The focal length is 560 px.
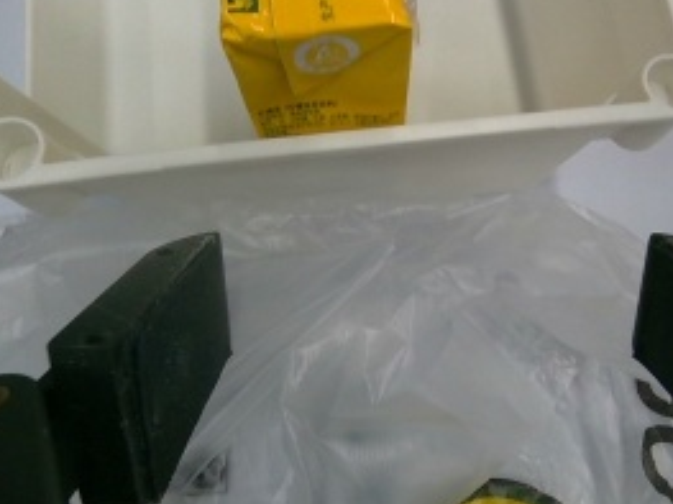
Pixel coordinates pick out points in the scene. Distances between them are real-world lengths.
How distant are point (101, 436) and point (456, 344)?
0.126 m

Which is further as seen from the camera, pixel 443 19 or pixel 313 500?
pixel 443 19

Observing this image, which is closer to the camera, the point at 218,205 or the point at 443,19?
the point at 218,205

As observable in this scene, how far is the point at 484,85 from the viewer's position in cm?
23.1

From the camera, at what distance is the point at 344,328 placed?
6.31 inches

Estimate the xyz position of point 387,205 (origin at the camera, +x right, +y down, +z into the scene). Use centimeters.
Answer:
(1.5, -1.4, 16.3)

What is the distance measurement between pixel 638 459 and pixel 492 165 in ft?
0.388

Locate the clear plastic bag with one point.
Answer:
[397, 364]

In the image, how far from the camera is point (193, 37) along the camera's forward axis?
24.4 centimetres

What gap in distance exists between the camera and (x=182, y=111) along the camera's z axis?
0.766 ft

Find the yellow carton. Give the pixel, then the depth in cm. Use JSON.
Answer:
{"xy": [316, 29], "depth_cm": 11.5}

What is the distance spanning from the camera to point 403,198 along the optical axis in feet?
0.541

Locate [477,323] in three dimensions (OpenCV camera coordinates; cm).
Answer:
(4.8, 2.4, 18.4)

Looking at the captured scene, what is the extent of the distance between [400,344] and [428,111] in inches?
4.41

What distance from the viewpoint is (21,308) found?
5.68 inches

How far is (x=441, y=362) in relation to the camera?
164 mm

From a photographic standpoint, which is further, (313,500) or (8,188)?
(313,500)

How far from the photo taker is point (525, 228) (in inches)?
6.04

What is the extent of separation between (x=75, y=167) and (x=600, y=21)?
16.6 cm
